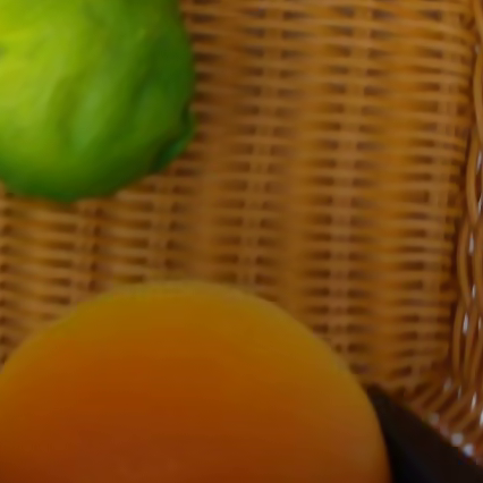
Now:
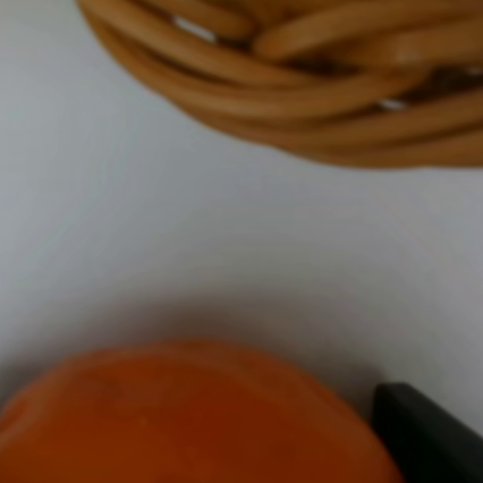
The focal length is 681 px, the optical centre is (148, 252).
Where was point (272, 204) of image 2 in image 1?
out of view
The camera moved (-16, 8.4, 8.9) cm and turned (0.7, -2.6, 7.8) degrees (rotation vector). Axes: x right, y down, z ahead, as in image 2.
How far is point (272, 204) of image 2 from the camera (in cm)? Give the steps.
In image 1: out of view, so can't triangulate
Depth ≈ 12.6 cm
